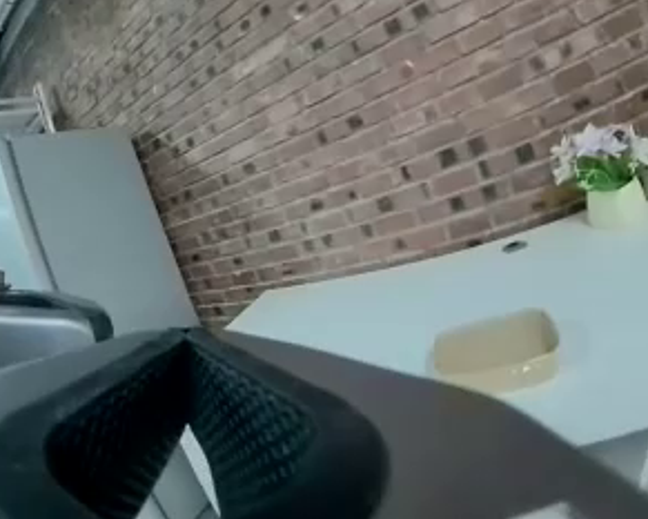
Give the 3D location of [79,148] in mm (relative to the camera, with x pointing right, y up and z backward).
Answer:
(-771, 335, -838)

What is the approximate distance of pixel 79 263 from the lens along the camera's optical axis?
2.686ft

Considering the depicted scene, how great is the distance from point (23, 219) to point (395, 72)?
1.077m

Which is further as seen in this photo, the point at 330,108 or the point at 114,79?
the point at 114,79

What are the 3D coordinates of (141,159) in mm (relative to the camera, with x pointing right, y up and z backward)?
(-704, 380, -1146)

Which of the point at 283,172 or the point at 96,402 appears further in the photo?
the point at 283,172

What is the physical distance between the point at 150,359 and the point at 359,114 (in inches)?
35.13

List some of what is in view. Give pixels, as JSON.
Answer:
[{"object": "container", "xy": [497, 348]}]

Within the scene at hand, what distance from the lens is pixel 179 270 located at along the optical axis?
4.241ft

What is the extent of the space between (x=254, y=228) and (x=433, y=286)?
0.572m

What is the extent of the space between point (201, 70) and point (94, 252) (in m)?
0.703

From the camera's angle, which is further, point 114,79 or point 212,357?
point 114,79

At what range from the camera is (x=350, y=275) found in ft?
3.498

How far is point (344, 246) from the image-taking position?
3.394ft

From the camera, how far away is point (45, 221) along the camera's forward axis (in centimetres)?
72.2

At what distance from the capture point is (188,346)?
0.350 ft

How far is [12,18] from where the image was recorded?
1.056 m

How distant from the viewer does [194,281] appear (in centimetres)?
128.7
